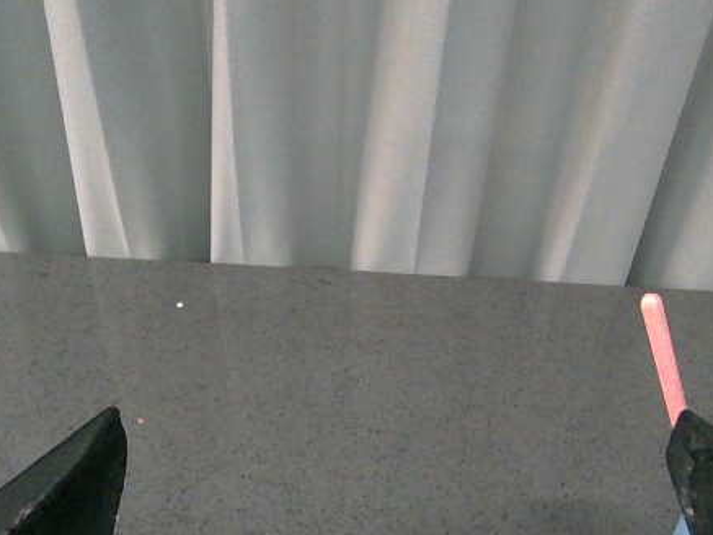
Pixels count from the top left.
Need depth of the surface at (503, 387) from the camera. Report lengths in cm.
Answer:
About 53.1 centimeters.
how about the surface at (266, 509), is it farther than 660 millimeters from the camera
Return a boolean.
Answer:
false
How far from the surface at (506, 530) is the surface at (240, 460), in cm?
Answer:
Estimated: 18.2 centimeters.
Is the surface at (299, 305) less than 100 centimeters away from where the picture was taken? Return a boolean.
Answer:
true
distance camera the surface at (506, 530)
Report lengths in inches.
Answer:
It's roughly 16.1 inches from the lens.
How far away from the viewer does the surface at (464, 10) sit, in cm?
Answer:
The surface at (464, 10) sits about 54.8 centimeters away.
